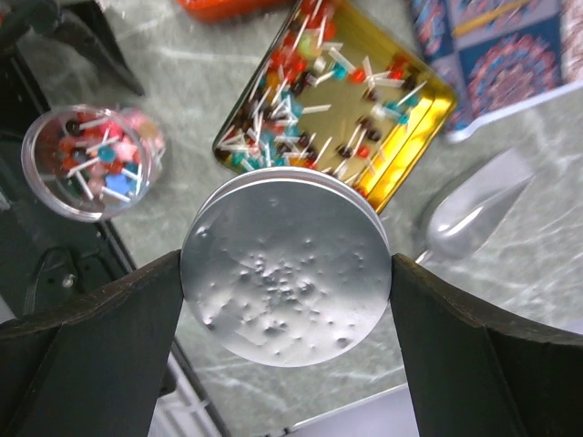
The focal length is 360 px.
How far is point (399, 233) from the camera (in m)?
0.424
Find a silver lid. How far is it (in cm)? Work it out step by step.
Position in the image: (286, 261)
Endpoints: (180, 267), (390, 267)
Span in pixels = 390 − 180 = 210 px
True span ≈ 8.0 cm
Depth = focal length × true span / span in pixels = 360 × 8.0 / 210 = 13.7 cm
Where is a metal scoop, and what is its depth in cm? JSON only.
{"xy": [460, 218], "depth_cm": 41.3}
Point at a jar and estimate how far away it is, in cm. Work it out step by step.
Position in the image: (92, 159)
Endpoints: (89, 221), (96, 108)
Span in pixels = √((96 − 89)² + (221 − 108)²) = 113 px
True span ≈ 9.0 cm
Depth = focal length × true span / span in pixels = 360 × 9.0 / 113 = 28.7 cm
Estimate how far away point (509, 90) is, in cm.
38.3
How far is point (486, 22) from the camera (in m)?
0.356
